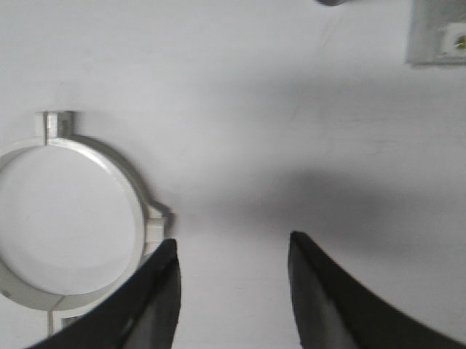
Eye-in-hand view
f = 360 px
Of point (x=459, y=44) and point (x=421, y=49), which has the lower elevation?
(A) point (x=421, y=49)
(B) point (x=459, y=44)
(A)

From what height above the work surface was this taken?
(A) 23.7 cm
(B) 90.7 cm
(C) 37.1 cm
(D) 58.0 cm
(A)

